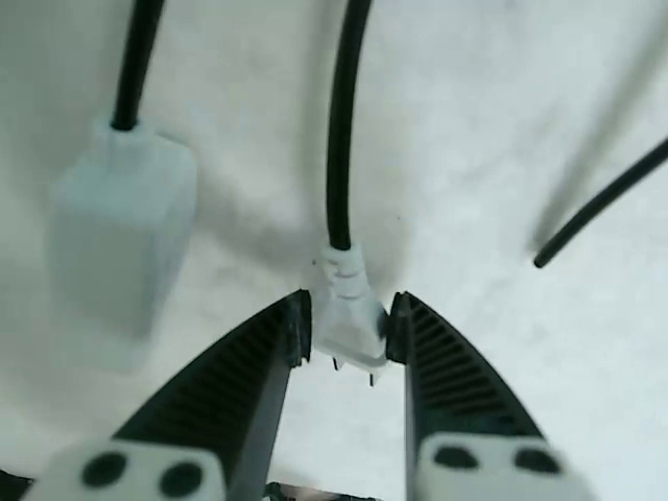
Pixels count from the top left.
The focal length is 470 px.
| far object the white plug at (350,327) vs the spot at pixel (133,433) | the white plug at (350,327) |
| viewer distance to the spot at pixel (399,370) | 159 mm |
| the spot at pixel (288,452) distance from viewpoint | 212 mm |
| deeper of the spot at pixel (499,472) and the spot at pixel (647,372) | the spot at pixel (647,372) |
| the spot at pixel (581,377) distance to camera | 152 mm |
